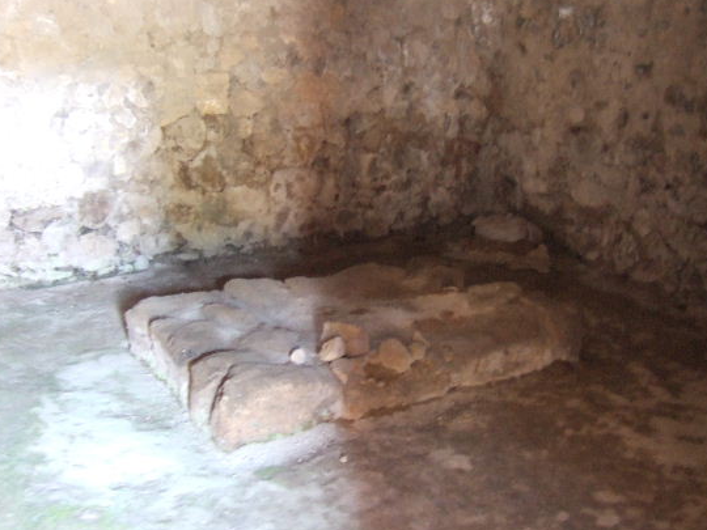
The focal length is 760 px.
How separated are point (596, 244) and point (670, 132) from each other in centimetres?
53

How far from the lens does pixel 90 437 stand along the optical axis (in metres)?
1.87

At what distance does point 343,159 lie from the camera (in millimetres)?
3219

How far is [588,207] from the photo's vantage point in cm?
295

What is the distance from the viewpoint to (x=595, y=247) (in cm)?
293

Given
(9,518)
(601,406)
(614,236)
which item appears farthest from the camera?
(614,236)

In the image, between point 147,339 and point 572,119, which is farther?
point 572,119

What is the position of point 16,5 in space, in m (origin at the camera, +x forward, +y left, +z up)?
(2.52, 1.11, 0.85)

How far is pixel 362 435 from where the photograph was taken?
191 cm

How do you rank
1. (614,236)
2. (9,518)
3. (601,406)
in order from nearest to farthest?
1. (9,518)
2. (601,406)
3. (614,236)

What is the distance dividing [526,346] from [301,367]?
0.69 metres

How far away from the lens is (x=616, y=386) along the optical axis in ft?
7.10

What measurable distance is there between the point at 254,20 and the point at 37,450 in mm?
1798

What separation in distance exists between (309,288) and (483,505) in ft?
3.29

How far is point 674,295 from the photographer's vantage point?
8.63ft

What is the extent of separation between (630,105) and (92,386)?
2045 millimetres

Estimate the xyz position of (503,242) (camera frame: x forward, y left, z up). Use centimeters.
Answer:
(313, -62, 9)

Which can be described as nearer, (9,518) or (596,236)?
(9,518)

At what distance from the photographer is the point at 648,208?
2692 mm

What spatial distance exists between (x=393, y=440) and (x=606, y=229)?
1.44m

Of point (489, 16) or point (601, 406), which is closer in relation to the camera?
point (601, 406)

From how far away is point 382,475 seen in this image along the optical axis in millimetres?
1748

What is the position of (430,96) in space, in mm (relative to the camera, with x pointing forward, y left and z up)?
(3301, -335, 738)
